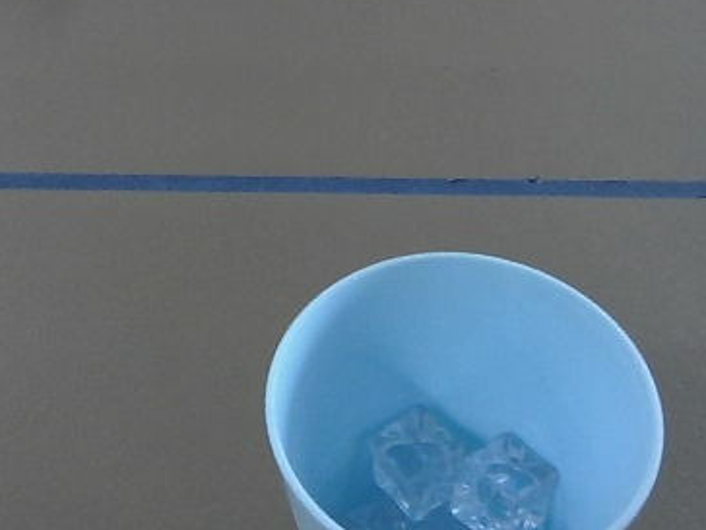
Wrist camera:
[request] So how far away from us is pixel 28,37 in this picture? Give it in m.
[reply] Approximately 0.428 m.
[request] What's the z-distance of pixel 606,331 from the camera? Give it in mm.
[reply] 189 mm, roughly.
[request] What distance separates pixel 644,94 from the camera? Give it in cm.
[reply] It's about 39.7 cm away.
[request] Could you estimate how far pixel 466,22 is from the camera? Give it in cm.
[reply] It's about 43.8 cm away.
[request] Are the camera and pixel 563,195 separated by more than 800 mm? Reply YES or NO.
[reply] NO.
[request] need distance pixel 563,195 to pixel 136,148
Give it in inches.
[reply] Roughly 6.8 in.
